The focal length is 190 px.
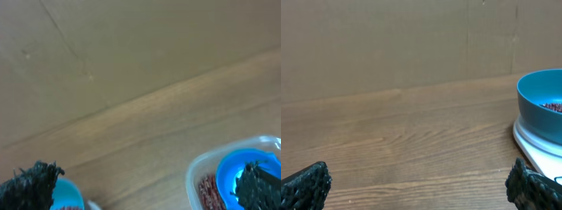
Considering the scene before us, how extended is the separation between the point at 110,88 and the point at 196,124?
0.254m

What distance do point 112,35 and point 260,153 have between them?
0.375 m

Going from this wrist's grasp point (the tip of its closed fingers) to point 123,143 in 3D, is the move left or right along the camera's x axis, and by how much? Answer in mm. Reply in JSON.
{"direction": "left", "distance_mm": 44}

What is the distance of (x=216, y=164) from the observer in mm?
289

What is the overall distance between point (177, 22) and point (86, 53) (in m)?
0.228

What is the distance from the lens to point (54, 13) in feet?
1.302

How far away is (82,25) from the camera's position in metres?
0.420

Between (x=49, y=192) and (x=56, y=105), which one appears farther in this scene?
(x=56, y=105)

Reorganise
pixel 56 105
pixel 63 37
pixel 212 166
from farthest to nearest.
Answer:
pixel 56 105
pixel 63 37
pixel 212 166

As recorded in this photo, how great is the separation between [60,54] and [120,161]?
0.943ft

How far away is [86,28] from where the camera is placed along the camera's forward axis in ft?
1.393

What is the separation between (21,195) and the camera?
2.83 inches

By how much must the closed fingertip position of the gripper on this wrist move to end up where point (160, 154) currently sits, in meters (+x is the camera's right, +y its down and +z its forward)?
(0.039, 0.071, 0.307)

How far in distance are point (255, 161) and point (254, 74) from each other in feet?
0.923

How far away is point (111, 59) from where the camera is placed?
0.482 meters

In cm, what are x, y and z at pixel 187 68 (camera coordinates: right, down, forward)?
(13.0, -10.2, 52.3)

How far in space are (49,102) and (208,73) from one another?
0.454 m

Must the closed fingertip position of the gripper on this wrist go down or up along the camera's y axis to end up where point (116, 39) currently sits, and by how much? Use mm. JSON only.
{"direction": "up", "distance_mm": 188}

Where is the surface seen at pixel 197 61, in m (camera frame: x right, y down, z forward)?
(0.157, -0.120, 0.512)

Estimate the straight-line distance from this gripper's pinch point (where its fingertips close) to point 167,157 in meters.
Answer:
0.309

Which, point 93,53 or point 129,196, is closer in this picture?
point 129,196

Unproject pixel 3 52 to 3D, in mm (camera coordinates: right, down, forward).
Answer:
(-305, -117, 437)

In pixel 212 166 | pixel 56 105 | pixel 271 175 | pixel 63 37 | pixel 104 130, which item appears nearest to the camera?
pixel 271 175

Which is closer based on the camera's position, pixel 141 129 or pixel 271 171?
pixel 271 171

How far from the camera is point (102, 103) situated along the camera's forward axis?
0.565 meters

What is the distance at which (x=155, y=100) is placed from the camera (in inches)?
20.49

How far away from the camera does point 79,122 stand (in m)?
0.575
